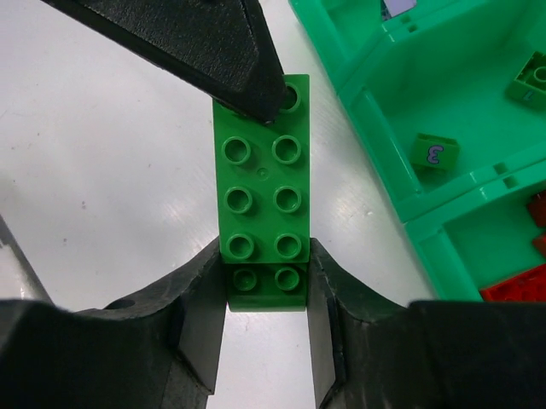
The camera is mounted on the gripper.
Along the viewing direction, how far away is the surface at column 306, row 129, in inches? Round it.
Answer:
4 in
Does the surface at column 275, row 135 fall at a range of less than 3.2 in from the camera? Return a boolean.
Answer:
False
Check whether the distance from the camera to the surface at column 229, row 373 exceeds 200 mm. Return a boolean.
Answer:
True
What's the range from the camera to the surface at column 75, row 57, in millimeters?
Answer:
399 mm
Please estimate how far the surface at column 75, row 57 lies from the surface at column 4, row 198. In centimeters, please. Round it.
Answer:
18 cm
